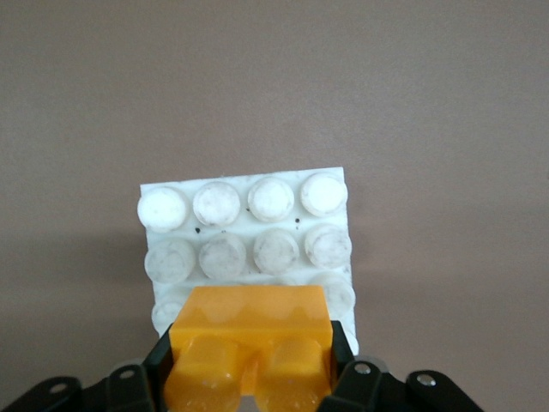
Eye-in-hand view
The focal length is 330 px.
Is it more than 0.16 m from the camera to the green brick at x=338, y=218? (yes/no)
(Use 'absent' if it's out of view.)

absent

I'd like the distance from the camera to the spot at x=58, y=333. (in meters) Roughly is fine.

about 0.21 m

